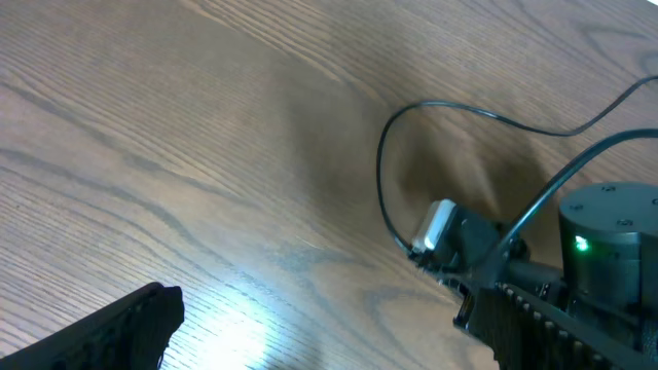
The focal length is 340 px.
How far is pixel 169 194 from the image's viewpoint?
1.189 ft

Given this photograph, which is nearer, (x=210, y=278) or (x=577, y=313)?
(x=577, y=313)

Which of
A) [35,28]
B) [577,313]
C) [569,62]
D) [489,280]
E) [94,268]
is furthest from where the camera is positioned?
[569,62]

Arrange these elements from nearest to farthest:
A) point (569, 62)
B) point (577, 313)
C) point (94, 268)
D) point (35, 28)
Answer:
point (577, 313) → point (94, 268) → point (35, 28) → point (569, 62)

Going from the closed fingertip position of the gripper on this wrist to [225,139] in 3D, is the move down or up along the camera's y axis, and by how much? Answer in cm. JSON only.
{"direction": "up", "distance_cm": 8.6}

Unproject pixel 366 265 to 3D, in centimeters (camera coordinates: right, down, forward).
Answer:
(3.8, 8.8, 36.8)

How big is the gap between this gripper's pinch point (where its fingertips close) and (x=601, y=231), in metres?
0.17

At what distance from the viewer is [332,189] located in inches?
15.05

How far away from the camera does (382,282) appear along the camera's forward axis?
36.6 cm

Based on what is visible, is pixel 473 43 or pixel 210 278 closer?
pixel 210 278

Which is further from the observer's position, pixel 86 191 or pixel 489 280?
pixel 86 191

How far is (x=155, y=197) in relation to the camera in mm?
360

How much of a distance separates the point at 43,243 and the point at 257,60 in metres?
0.30

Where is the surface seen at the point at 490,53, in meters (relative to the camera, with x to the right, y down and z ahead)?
(0.213, -0.176, 0.445)

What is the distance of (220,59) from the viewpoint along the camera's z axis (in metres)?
0.40

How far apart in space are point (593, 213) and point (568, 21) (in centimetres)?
41.4

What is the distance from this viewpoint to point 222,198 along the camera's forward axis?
0.37 meters

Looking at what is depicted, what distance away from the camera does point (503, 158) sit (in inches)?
16.28

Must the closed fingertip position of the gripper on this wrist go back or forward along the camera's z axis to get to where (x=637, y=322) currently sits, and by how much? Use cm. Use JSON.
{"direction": "forward", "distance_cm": 9.1}

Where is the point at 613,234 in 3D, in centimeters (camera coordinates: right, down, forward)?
(15.0, 2.6, 17.6)

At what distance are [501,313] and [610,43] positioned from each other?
57.1 cm

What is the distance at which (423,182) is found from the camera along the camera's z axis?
39.6cm

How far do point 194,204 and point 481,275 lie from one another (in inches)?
11.43

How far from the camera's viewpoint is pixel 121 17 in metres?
0.40

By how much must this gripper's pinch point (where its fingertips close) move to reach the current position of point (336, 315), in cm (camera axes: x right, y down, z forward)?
(0.6, 10.4, 25.9)

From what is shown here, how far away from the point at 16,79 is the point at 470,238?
50.0 cm

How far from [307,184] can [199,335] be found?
0.630 feet
